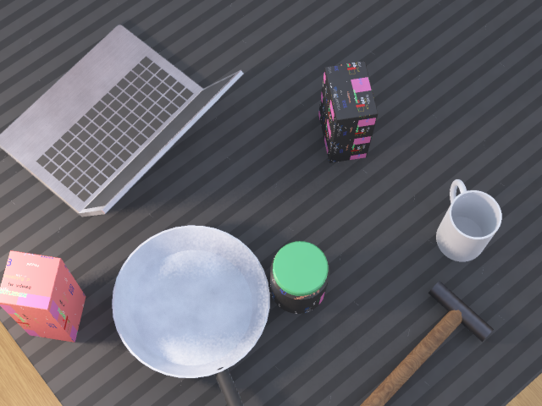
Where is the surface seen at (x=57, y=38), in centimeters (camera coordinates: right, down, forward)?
(-37.6, -29.0, 160.6)

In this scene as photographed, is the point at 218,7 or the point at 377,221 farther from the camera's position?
the point at 218,7

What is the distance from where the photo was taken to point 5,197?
1494 millimetres

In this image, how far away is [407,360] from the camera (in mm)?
1380

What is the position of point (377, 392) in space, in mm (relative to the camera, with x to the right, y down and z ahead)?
(159, 284, 1362)

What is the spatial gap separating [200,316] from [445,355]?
38.3cm

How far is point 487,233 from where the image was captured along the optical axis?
1450 mm

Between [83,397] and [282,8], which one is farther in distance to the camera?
[282,8]

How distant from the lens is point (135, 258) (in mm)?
1420

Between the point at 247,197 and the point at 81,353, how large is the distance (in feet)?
1.186

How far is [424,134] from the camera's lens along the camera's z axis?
5.073 ft

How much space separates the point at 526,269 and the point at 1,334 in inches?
54.52

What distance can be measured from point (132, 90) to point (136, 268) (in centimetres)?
32.1

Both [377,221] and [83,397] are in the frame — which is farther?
[377,221]

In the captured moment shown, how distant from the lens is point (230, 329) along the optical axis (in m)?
1.414

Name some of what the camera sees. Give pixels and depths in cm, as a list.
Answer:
- jar (299,277): 133.8 cm

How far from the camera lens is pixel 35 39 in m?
1.604

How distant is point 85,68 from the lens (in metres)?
1.570
